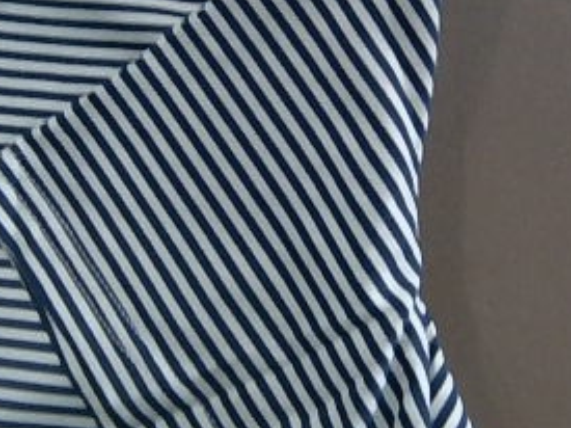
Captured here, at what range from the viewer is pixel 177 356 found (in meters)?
0.291

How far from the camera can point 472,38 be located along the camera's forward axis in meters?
0.291

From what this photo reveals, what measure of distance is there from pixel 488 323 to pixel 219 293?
0.080 m

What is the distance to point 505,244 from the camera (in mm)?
286

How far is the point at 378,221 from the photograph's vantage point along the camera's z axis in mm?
278

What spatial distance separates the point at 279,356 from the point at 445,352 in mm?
49

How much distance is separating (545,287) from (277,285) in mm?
78

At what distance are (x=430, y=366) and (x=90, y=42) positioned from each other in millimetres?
146

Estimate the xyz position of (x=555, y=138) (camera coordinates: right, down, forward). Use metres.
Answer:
(0.080, -0.023, 0.286)

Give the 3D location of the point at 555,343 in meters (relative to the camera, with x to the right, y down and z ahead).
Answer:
(0.078, 0.037, 0.282)

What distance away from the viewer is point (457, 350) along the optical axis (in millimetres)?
287

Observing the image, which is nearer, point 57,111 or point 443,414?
point 443,414

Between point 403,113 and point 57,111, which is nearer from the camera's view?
point 403,113

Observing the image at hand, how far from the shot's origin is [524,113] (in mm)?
287

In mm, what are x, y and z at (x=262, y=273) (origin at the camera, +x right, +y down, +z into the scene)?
(-7, 18, 289)

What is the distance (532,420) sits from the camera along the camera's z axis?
282 millimetres

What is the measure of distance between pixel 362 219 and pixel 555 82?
0.072m

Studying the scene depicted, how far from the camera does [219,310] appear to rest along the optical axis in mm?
290

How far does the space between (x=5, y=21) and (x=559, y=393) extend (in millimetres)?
208

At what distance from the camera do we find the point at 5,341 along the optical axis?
30.3 centimetres
